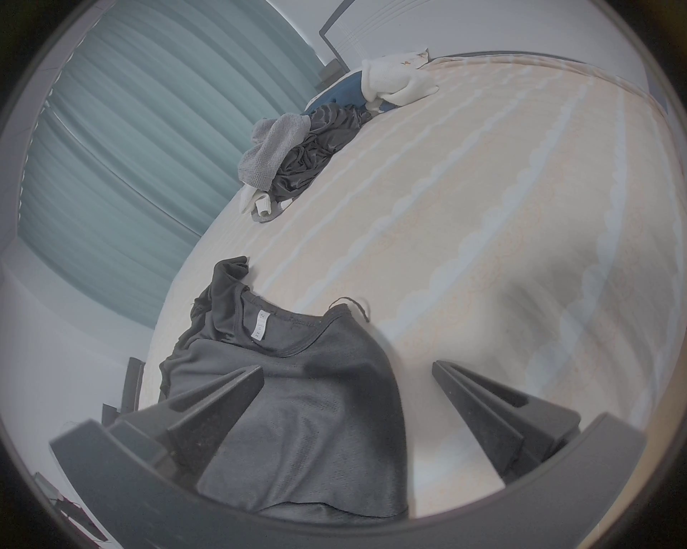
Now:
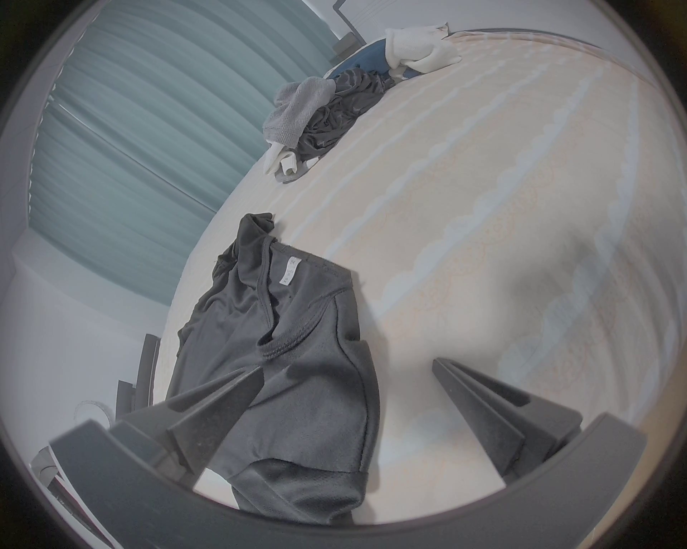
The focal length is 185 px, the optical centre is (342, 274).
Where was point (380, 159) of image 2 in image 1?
[346, 211]
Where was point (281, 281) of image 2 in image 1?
[253, 334]
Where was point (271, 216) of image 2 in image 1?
[245, 259]
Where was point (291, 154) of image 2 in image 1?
[265, 196]
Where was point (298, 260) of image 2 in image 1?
[267, 314]
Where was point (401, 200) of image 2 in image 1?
[361, 265]
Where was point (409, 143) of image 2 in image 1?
[376, 194]
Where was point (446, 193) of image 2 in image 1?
[405, 261]
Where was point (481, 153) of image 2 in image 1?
[446, 211]
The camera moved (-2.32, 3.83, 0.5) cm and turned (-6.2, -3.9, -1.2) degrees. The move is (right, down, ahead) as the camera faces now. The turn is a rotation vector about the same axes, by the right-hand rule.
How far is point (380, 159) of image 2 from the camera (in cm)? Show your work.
In image 1: (346, 211)
Lens distortion: too large to triangulate
Estimated depth ≈ 19.1 cm
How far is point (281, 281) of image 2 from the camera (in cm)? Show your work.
In image 1: (253, 334)
Lens distortion: too large to triangulate
Estimated depth ≈ 19.5 cm
